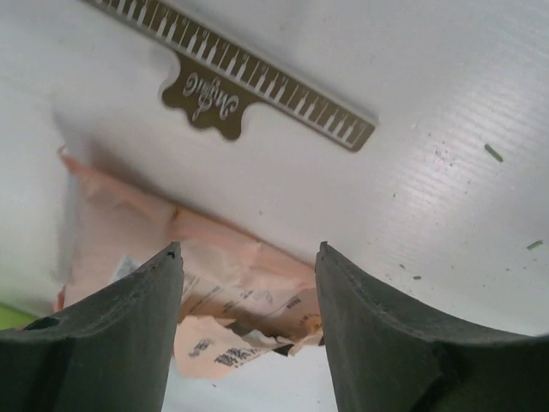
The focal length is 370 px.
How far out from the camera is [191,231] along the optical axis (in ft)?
0.788

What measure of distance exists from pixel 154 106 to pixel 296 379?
0.372 meters

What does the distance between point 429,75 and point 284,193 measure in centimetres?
10.1

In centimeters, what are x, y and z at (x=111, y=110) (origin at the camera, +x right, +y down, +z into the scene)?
(-9.4, -5.5, 20.7)

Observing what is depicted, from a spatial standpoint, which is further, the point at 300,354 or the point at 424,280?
the point at 300,354

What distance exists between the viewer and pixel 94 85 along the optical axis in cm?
19.7

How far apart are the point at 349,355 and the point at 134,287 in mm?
60

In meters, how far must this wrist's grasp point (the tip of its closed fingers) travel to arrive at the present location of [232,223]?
0.109

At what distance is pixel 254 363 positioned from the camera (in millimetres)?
441

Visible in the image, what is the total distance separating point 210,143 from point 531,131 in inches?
6.02

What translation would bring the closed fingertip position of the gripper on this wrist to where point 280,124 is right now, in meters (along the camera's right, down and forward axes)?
(0.013, -0.058, 0.039)

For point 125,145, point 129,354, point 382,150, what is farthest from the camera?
point 125,145

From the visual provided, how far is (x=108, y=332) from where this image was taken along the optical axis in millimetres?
68

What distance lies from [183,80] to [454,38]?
0.112 m

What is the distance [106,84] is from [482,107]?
0.184 m

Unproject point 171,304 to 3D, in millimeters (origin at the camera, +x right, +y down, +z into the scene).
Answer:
(-34, 33, 121)

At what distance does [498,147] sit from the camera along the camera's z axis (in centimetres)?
17.2

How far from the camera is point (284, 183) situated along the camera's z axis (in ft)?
0.714

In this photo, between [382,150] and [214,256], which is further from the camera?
[214,256]

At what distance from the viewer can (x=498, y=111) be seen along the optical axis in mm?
160

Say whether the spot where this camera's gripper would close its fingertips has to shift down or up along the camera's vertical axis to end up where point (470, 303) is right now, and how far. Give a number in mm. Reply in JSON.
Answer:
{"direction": "down", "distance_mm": 50}

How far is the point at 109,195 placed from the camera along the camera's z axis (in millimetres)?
217

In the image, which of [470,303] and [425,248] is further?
[470,303]

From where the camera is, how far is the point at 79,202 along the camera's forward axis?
0.224 meters

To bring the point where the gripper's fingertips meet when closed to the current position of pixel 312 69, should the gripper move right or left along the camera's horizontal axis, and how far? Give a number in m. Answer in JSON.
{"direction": "right", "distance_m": 0.027}

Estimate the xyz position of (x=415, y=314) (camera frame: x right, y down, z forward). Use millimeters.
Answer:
(30, 23, 81)

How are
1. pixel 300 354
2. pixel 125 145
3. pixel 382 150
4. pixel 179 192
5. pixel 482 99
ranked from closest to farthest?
pixel 482 99 < pixel 382 150 < pixel 125 145 < pixel 179 192 < pixel 300 354
